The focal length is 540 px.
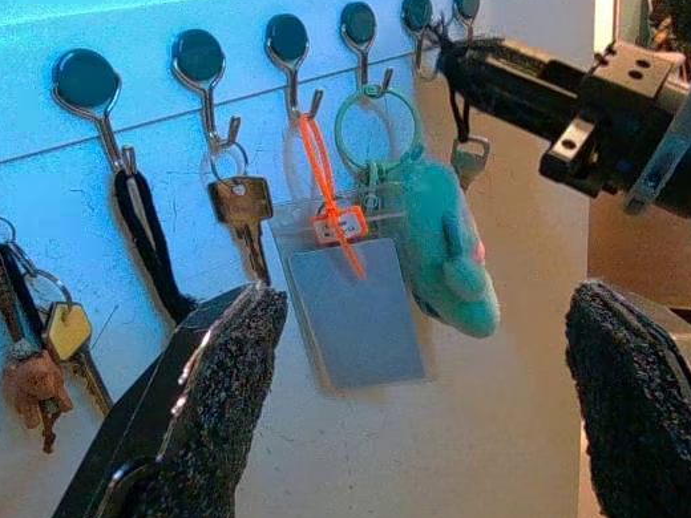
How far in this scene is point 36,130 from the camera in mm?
161

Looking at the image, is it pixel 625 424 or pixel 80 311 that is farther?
pixel 80 311

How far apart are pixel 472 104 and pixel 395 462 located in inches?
8.48

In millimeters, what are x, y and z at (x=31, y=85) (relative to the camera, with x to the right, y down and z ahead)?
(-91, -50, 158)

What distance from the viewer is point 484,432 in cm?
40.3

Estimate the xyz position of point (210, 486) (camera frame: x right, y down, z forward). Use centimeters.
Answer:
(-1.9, 3.3, 8.1)

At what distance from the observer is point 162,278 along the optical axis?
7.55 inches

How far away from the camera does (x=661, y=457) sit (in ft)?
0.238

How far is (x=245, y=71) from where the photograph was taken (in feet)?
0.685

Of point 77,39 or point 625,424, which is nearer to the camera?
point 625,424

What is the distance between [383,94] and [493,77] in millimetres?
55

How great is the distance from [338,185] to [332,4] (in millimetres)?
81

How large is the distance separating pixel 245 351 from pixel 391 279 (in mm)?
162

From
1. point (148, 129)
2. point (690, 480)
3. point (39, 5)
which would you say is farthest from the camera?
point (148, 129)

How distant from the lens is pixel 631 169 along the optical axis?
0.738 ft

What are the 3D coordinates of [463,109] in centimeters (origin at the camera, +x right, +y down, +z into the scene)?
(6.1, -7.7, 27.7)

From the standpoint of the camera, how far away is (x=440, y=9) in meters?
0.281

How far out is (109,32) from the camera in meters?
0.170

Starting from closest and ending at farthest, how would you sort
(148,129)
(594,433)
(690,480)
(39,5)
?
(690,480)
(594,433)
(39,5)
(148,129)

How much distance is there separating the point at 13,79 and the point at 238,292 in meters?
0.107

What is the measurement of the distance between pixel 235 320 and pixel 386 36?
21.0 centimetres

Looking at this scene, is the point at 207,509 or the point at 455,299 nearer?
the point at 207,509

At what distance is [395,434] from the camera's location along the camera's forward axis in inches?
13.00
